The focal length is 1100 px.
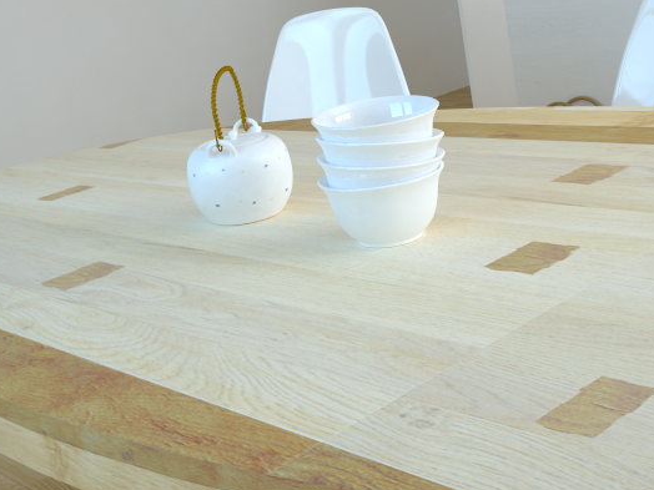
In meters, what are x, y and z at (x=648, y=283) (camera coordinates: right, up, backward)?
(0.30, -0.03, -1.07)

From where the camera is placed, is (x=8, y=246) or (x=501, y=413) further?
(x=8, y=246)

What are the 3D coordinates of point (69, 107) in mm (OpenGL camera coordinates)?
(-1149, 608, -4852)

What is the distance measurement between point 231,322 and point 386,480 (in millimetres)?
390

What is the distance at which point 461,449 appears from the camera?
817mm

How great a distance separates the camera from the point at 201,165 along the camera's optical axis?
4.87 ft

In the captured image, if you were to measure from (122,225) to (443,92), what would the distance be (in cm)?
509

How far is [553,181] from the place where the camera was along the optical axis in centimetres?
147

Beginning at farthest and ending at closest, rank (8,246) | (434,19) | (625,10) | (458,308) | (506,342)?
(434,19) → (625,10) → (8,246) → (458,308) → (506,342)

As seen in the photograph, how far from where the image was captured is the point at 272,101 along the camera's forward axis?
271 centimetres

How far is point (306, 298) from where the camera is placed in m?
1.18

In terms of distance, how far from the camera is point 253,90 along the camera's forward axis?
5558mm

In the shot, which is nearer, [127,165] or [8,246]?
[8,246]

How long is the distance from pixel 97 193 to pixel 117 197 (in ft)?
0.23

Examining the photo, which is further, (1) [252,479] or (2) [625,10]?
(2) [625,10]

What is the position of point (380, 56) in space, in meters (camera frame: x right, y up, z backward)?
(0.13, 0.45, -2.63)

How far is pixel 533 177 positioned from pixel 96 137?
373cm

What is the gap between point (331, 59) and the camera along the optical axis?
8.81ft

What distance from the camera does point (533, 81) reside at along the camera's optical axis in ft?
11.0

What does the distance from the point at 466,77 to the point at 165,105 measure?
2.21 meters

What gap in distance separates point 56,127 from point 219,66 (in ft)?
3.11

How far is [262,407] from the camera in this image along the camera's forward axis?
37.0 inches

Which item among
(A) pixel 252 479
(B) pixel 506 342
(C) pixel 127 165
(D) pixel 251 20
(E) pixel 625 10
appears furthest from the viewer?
(D) pixel 251 20
